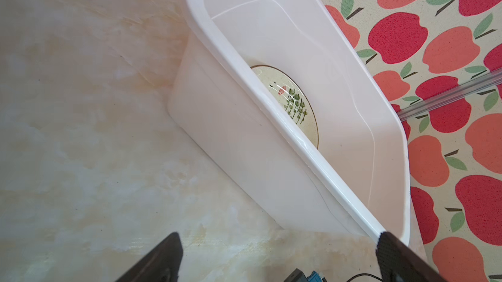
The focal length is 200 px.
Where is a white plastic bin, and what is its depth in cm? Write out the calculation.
Location: (259, 19)
Edges: (217, 163), (363, 64)
Size in the image = √((363 − 217)² + (163 − 64)²) = 176 px
True size ≈ 27.4 cm
Depth = focal length × true size ÷ size in the image = 200 × 27.4 ÷ 176 = 31.1 cm
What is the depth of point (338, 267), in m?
0.384
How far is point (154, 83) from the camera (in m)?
0.283
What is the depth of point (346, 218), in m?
0.222
